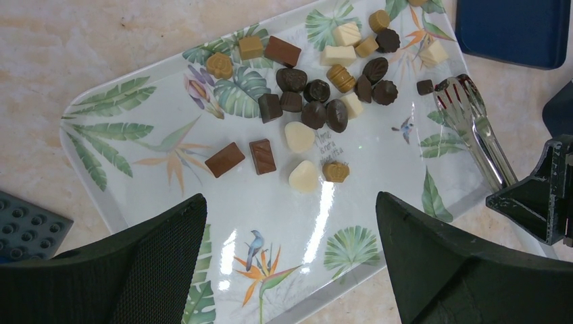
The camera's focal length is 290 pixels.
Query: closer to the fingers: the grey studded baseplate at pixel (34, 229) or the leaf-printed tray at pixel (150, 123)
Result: leaf-printed tray
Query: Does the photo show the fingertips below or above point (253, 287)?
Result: above
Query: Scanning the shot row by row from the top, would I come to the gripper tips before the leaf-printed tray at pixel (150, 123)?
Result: no
